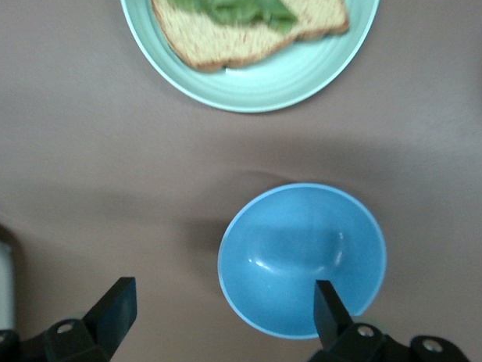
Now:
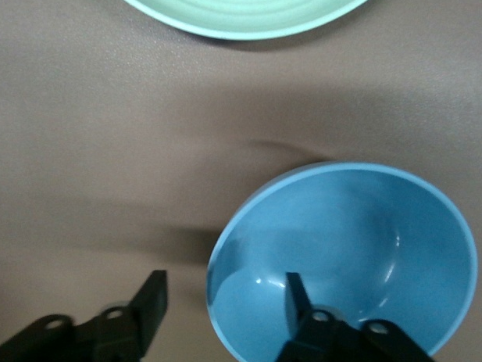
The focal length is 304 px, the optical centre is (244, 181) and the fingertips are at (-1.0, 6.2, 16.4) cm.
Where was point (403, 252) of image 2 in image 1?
[346, 248]
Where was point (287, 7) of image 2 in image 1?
[272, 91]
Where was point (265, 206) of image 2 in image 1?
[256, 209]
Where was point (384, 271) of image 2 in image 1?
[335, 257]
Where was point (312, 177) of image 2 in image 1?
[284, 191]
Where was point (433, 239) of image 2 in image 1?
[361, 238]
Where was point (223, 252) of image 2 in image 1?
[228, 241]
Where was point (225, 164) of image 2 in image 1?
[230, 185]
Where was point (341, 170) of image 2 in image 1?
[302, 188]
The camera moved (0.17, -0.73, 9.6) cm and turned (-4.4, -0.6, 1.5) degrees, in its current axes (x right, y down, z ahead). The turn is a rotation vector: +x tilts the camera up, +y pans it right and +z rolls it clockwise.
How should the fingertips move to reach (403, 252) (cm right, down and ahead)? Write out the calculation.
Same point in image 1: (346, 248)
Lens distortion: small
Corrected for the turn = (346, 248) rotated by (4.4, 0.6, -1.5) degrees = (350, 221)
Disparity in x = 350 - 403 = -53 px
Pixels from centre = 350 - 244 = 106 px
Depth = (focal length × move right - pixels from centre × move ahead) / disparity = (304 × 0.17 - 106 × 9.6) / (-53) = (51.68 - 1017.6) / (-53) = -965.92 / (-53) = 18.2 cm
Right of the camera = (x - centre x) × depth / focal length = (403 - 244) × 18.2 / 304 = 9.5 cm
Down from the camera = (y - centre y) × depth / focal length = (252 - 181) × 18.2 / 304 = 4.3 cm
Offset = (right, down, depth) - fingertips = (9.5, 4.3, 18.2) - (-1.0, 6.2, 16.4) = (10.5, -1.9, 1.8) cm
Between the fingers? no
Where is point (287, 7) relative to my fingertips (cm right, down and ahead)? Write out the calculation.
Same point in image 1: (272, 91)
Lens distortion: small
Corrected for the turn = (272, 91) rotated by (4.4, 0.6, -1.5) degrees = (273, 64)
Disparity in y = 64 - 7 = 57 px
Pixels from centre = 64 - 181 = -117 px
Depth = (focal length × move down - pixels from centre × move ahead) / disparity = (304 × (-0.73) - (-117) × 9.6) / 57 = (-221.92 - (-1123.2)) / 57 = 901.28 / 57 = 15.8 cm
Right of the camera ≈ 2.2 cm
Down from the camera ≈ -9.2 cm
Offset = (right, down, depth) - fingertips = (2.2, -9.2, 15.8) - (-1.0, 6.2, 16.4) = (3.2, -15.4, -0.6) cm
Between the fingers? no
